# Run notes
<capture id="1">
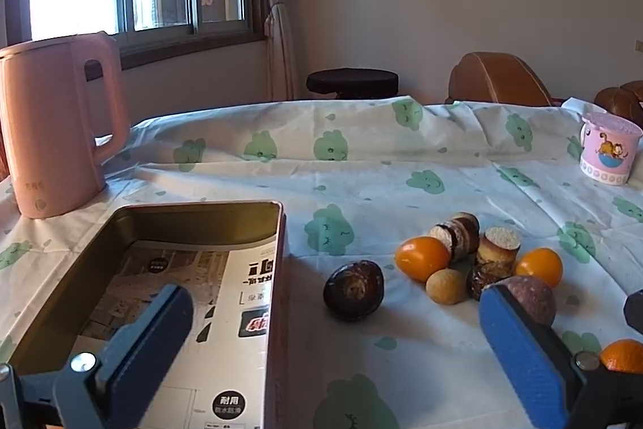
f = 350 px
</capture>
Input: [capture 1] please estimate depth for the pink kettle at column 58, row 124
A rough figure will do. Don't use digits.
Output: twelve inches
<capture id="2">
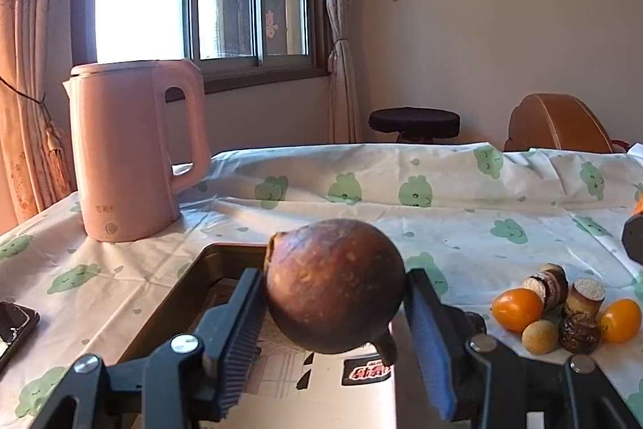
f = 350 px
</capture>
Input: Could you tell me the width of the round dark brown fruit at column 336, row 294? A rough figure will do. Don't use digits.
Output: two inches
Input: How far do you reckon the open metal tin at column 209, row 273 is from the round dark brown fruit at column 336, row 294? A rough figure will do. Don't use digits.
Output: eight inches
